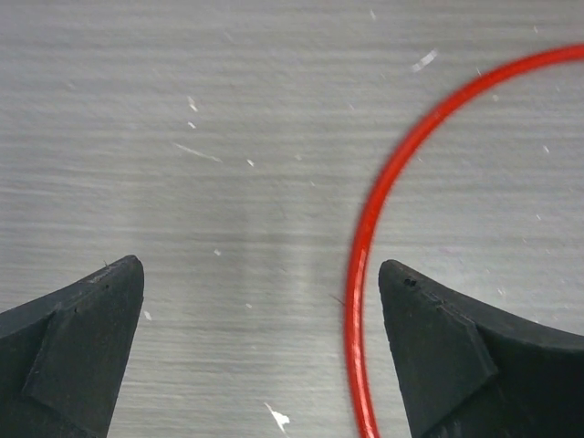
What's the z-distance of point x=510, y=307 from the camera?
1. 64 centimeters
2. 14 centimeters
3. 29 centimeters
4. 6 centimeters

3. 29 centimeters

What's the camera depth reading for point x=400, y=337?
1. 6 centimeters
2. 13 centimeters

2. 13 centimeters

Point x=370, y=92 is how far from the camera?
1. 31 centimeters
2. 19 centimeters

1. 31 centimeters

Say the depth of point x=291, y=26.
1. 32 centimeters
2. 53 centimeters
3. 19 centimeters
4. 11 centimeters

1. 32 centimeters

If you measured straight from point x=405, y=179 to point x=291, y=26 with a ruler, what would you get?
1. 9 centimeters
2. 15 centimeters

2. 15 centimeters

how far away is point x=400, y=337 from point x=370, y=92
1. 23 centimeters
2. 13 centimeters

1. 23 centimeters

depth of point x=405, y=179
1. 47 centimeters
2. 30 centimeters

2. 30 centimeters

